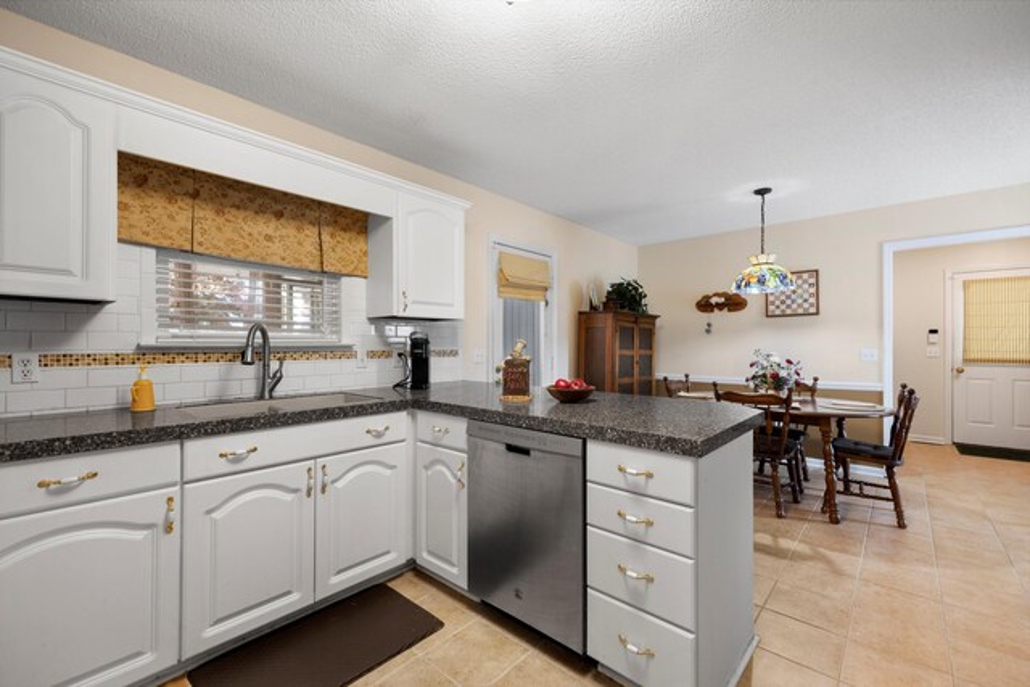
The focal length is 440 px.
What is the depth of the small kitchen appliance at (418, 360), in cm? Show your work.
Opposite edges: (419, 332), (419, 390)
True size ~ 36.4 cm
Size in pixels = 390 - 332 = 58 px
Depth = focal length * true size / size in pixels = 440 * 36.4 / 58 = 276.1 cm
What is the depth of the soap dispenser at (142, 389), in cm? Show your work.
Opposite edges: (142, 365), (142, 412)
True size ~ 19.6 cm
Size in pixels = 412 - 365 = 47 px
Depth = focal length * true size / size in pixels = 440 * 19.6 / 47 = 183.5 cm
